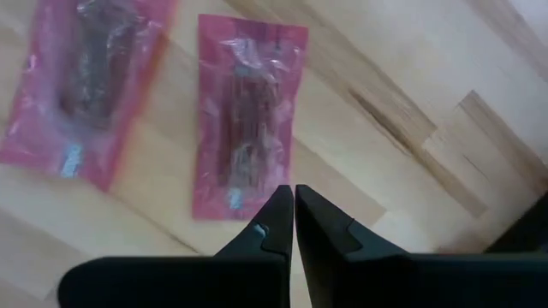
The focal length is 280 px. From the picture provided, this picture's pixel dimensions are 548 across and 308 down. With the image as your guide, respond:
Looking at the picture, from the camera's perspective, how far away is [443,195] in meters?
0.18

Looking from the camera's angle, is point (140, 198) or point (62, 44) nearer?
point (62, 44)

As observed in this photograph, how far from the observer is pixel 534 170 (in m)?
0.18

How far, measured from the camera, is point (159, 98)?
14.9 centimetres

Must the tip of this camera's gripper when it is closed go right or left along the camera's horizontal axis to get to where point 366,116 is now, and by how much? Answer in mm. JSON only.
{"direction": "right", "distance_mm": 44}

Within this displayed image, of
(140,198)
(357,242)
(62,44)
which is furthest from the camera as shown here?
(140,198)

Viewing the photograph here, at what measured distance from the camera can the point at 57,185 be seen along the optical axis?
0.524 ft

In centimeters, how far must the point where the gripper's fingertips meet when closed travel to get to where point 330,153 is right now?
6.5

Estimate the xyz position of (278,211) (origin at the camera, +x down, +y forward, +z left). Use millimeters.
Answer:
(17, 80, -2)

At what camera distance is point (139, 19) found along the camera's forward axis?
13.7 centimetres

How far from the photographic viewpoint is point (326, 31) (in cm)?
14.8

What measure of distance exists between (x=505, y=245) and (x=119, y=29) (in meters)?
0.27

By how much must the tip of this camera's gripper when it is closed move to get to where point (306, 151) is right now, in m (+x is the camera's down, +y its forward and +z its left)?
(-0.019, 0.056, -0.009)

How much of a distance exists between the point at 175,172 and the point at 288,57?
0.298ft

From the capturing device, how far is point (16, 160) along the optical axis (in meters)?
0.15

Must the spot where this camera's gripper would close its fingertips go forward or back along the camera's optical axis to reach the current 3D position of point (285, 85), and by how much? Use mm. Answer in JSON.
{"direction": "forward", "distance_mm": 42}

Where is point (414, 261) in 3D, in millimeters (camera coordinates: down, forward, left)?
(14, 36, -19)

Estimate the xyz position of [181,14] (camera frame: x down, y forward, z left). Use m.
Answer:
(-0.070, 0.140, 0.047)

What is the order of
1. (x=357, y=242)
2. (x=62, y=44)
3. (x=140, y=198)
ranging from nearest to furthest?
(x=357, y=242), (x=62, y=44), (x=140, y=198)

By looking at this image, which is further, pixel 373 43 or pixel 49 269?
pixel 49 269

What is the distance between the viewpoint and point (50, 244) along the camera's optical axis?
0.17 m

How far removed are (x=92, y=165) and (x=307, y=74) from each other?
0.13m

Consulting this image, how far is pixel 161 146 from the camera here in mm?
158

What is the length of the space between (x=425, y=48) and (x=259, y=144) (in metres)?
0.11

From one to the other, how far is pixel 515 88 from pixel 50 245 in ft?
0.97

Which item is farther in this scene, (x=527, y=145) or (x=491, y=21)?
(x=527, y=145)

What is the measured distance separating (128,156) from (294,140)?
0.313ft
